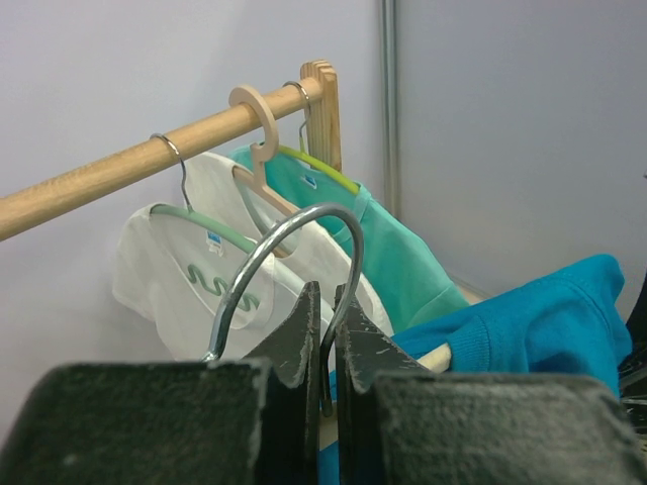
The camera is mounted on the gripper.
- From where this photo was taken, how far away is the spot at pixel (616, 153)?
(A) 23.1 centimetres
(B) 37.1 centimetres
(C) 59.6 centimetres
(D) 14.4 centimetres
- (C)
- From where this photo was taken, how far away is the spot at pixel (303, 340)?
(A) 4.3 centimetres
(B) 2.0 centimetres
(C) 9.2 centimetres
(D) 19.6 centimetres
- (C)
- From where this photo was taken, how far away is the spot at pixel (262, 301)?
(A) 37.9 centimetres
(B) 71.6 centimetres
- (A)
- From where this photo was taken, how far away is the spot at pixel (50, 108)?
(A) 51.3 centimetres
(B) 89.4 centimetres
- (A)
